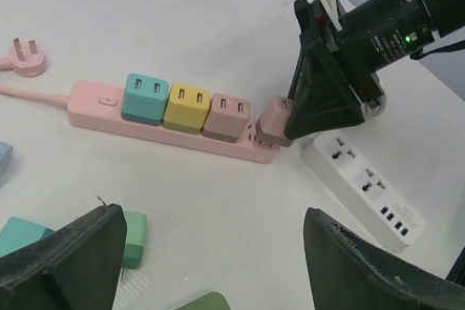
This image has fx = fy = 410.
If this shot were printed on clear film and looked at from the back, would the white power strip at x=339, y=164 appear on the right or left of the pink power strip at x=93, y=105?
left
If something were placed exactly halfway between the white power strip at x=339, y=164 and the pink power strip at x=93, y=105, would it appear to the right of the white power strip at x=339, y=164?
no
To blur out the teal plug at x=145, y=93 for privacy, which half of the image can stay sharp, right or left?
right
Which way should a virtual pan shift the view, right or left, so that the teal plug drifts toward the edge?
right
